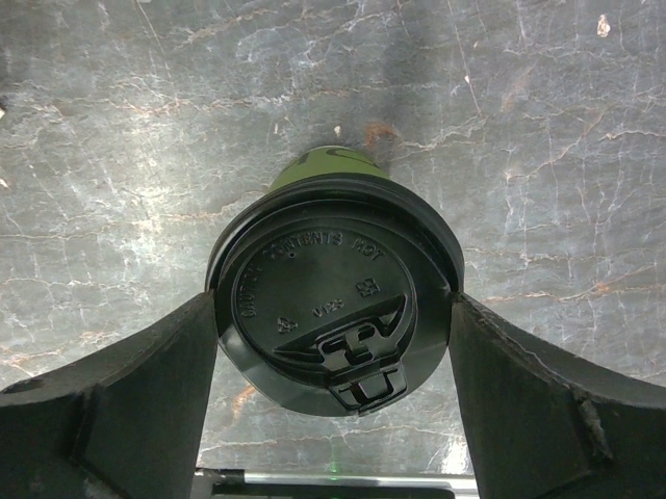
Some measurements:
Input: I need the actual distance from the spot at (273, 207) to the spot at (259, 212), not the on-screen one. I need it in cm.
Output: 0.4 cm
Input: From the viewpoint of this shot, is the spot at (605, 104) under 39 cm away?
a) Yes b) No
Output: a)
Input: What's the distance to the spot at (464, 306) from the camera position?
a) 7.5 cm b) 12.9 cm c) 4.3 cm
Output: b)
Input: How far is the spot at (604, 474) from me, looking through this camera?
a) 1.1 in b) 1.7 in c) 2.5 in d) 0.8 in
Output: c)
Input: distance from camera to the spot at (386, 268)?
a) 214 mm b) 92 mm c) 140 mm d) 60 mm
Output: c)
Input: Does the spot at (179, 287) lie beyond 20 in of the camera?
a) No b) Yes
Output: a)
